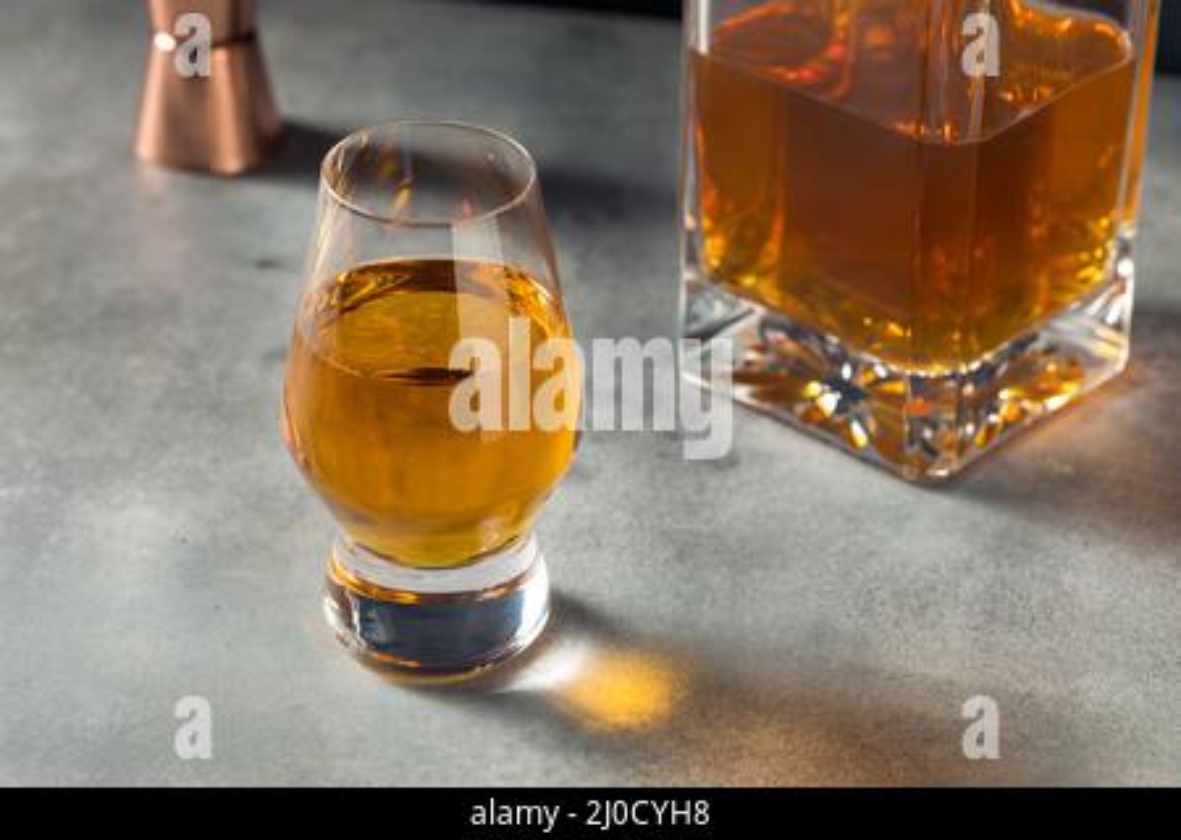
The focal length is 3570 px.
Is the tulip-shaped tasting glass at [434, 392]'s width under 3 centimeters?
No.
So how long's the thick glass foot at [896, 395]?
10.3 centimeters.
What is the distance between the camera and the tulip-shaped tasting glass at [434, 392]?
71.8 centimeters.
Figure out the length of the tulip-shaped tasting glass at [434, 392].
11.3 centimeters.
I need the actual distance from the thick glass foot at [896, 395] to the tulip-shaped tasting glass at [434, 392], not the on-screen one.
14.6 centimeters.
